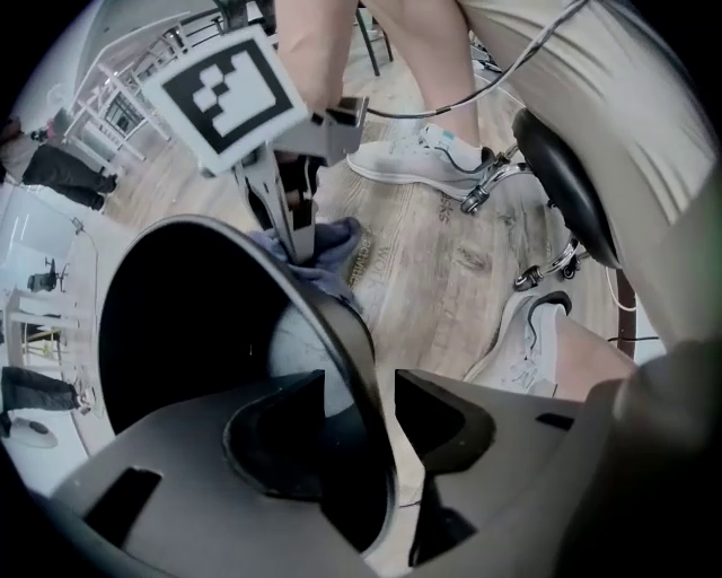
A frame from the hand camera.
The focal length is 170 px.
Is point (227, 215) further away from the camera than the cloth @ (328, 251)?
Yep
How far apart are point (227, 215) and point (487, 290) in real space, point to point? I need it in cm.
62.5 centimeters
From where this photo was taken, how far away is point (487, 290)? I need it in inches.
11.6 inches
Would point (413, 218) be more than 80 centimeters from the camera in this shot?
Nope
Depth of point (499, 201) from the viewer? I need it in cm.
33.6 centimeters
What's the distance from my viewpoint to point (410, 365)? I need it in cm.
27.5 centimeters
